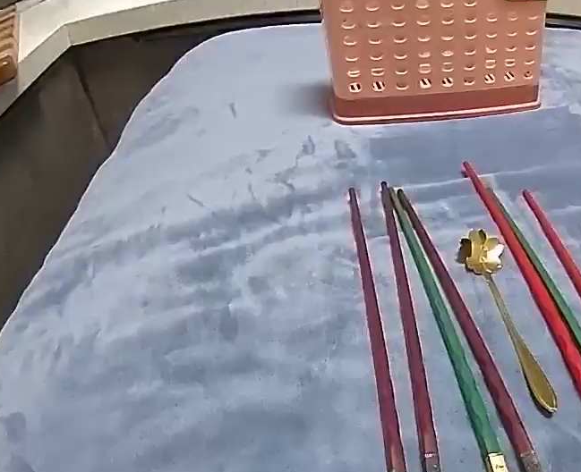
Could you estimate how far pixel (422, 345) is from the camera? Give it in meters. Maybe 0.275 m.
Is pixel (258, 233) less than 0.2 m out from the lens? No
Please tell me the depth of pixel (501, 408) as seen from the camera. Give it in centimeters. I'd say 23.7 cm.
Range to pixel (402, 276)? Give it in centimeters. Approximately 31.0 cm.
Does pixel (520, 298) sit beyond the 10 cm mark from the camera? Yes
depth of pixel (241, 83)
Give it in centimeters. Estimated at 55.4 cm.
